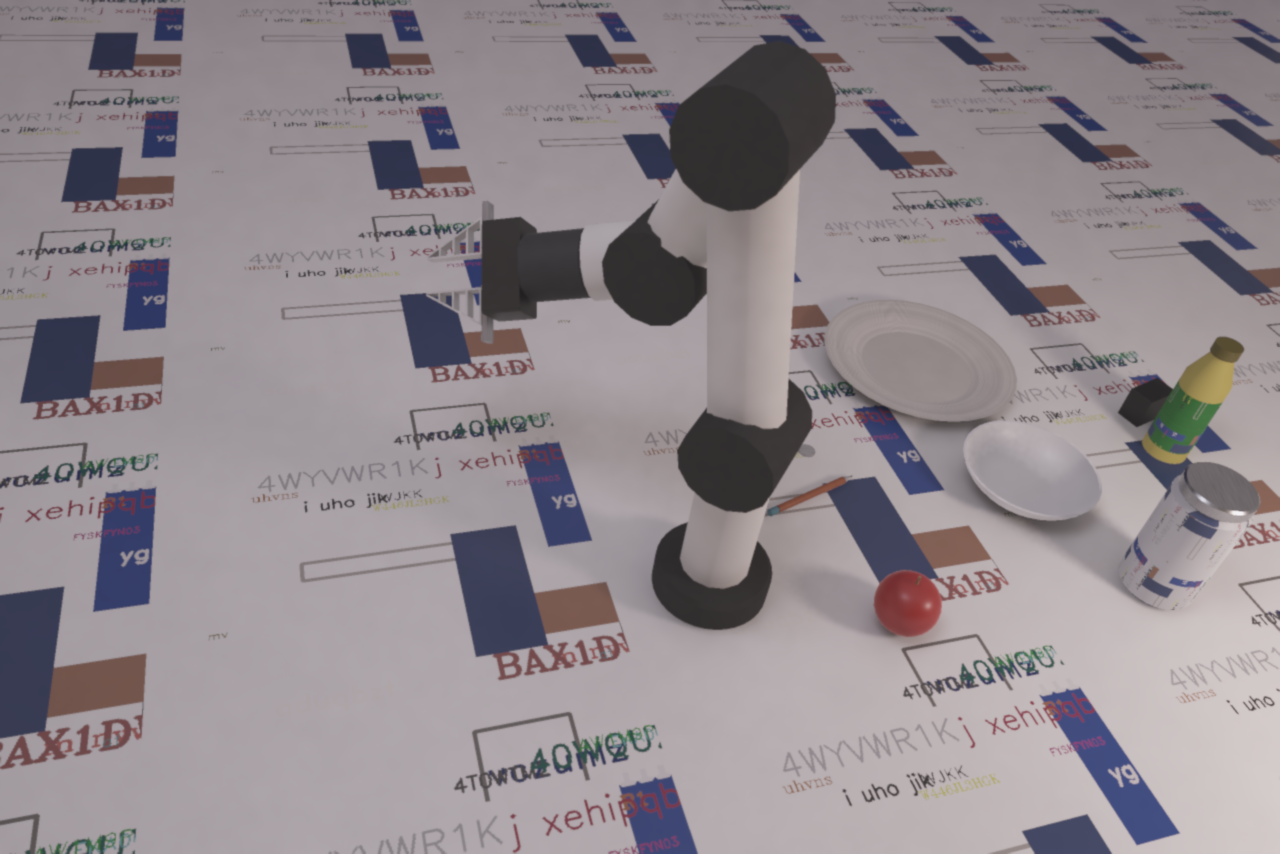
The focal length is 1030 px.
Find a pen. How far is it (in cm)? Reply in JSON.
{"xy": [807, 495], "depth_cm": 107.3}
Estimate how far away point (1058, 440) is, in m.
1.154
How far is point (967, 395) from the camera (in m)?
1.237
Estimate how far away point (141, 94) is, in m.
1.555
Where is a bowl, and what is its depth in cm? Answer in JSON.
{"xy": [1031, 470], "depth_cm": 115.1}
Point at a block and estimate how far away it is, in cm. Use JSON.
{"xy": [1145, 402], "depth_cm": 121.9}
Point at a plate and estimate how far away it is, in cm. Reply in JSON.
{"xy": [920, 360], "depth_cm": 128.1}
